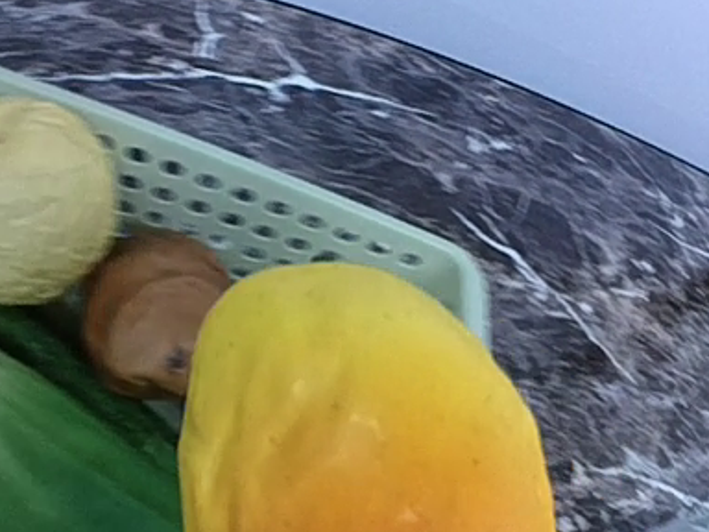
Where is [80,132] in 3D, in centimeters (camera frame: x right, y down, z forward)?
(-9.3, -4.6, 19.9)

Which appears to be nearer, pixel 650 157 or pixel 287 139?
pixel 287 139

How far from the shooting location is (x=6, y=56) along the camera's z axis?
12.41 inches

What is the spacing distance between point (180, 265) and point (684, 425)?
366mm

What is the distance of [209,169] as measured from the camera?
23.6cm

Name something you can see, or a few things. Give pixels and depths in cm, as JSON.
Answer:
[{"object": "yellow round ball", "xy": [21, 204], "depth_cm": 17.8}, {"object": "green leafy vegetable", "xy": [45, 497], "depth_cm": 15.0}]

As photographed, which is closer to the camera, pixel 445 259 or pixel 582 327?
pixel 445 259

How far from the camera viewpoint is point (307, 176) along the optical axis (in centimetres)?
36.4

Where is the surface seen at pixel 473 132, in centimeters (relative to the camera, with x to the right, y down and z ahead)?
(8.9, -10.1, 46.5)

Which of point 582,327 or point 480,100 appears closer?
point 582,327

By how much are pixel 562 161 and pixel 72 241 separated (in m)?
0.413

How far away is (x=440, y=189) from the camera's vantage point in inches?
16.18

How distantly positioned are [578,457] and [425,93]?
0.282 m

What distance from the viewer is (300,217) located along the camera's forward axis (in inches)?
9.93

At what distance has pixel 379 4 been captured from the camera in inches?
19.51

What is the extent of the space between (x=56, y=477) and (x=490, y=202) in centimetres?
34.1

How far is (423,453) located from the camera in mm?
74

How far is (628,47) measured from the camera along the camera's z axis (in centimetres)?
54.0
